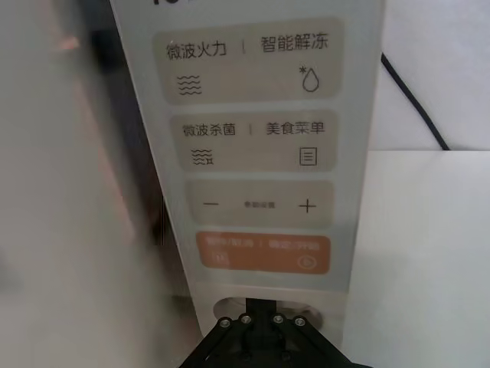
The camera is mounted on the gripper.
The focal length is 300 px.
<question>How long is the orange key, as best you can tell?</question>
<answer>5.9 centimeters.</answer>
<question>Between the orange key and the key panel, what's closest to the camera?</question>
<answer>The key panel.</answer>
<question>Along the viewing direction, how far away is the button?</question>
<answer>14.9 centimeters.</answer>
